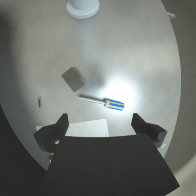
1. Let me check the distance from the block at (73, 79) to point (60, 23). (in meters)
Around 0.170 m.
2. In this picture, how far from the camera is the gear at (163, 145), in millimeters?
The camera is 324 mm from the gear at (163, 145).
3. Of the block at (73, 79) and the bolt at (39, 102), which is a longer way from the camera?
I'd go with the bolt.
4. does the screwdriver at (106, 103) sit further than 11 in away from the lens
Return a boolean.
False
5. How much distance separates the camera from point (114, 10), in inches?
It's roughly 6.7 in from the lens.
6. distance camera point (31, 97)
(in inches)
I'd say 9.3 in.
